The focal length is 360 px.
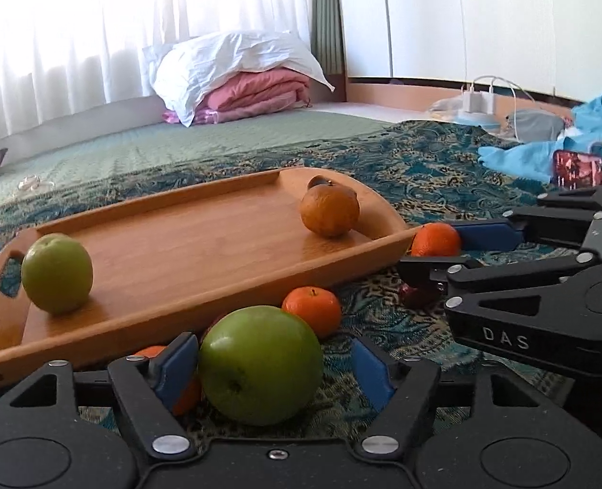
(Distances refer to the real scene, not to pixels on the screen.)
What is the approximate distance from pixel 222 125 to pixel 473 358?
125.5 cm

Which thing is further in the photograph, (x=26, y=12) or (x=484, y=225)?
(x=26, y=12)

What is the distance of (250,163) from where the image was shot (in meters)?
0.629

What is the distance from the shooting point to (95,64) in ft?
4.282

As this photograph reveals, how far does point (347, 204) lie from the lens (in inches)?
12.00

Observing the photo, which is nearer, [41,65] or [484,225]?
[484,225]

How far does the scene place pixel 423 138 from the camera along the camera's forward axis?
0.782 metres

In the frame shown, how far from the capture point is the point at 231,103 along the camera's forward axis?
1.313 meters

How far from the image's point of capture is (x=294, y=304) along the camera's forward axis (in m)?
0.209

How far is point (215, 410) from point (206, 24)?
1851 mm

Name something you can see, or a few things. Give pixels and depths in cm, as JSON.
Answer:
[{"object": "wooden tray", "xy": [184, 241], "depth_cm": 32.4}, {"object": "dull orange", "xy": [330, 211], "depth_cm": 30.1}, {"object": "green apple", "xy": [56, 273], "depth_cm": 20.1}, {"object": "bright orange", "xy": [436, 239], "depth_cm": 19.8}]

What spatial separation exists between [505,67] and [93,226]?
127.4 centimetres

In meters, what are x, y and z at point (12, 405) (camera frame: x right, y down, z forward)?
(-0.070, 0.039, 0.059)

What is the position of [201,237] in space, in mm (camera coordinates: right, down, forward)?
(-94, -7, 329)

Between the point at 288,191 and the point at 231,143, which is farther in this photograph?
the point at 231,143

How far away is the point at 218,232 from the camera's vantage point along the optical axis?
1.114ft

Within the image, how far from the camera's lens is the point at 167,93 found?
1362 mm

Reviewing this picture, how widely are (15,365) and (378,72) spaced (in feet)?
5.623
